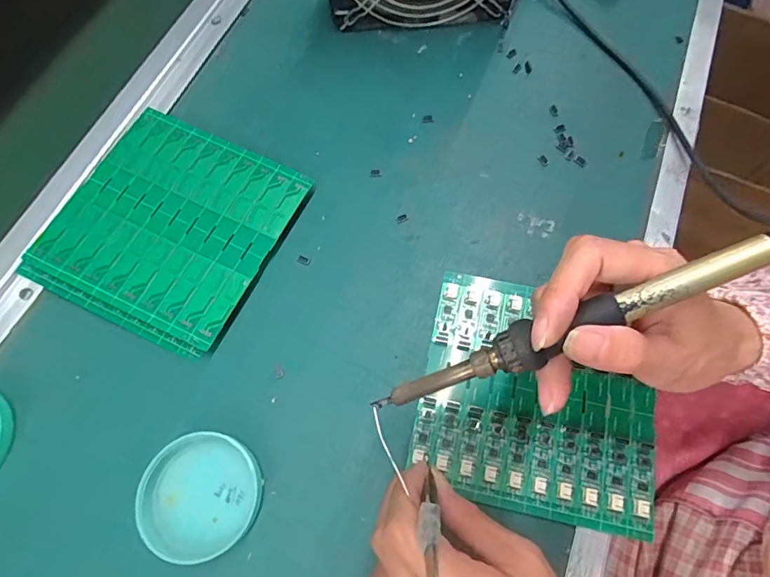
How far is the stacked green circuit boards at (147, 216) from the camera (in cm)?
32.8
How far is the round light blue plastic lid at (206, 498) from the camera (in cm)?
26.9
